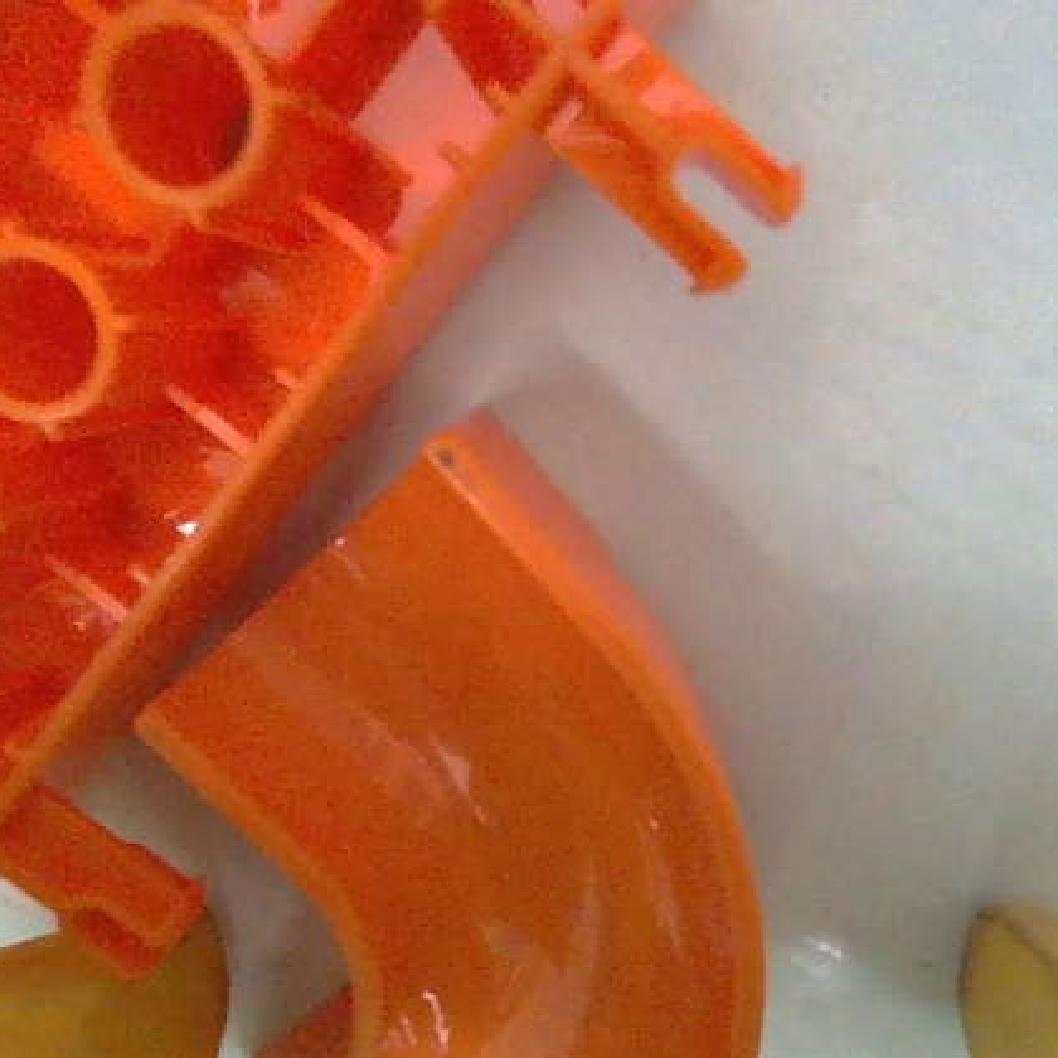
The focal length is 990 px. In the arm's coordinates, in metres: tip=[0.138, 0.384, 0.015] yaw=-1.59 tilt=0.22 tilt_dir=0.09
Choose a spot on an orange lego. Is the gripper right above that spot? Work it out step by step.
Orange lego: at (452, 729)
Spot straight below the gripper: (599, 958)
Error right in the image ≈ -0.011 m
Error up in the image ≈ 0.026 m
Image right, in the arm's axes = (cos(yaw), sin(yaw)) = (cos(-1.59), sin(-1.59)) = (-0.019, -1.000)
Image up, in the arm's axes = (-sin(yaw), cos(yaw)) = (1.000, -0.019)
Move = error right × image right + error up × image up = -0.011 × (-0.019, -1.000) + 0.026 × (1.000, -0.019) = (0.026, 0.011) m
New position = tip + move = (0.138, 0.384) + (0.026, 0.011) = (0.164, 0.395) m
Length of the move = √(0.026² + 0.011²) = 0.028 m
Lined up (within 0.02 m)? 0.028 ≥ 0.02, so no
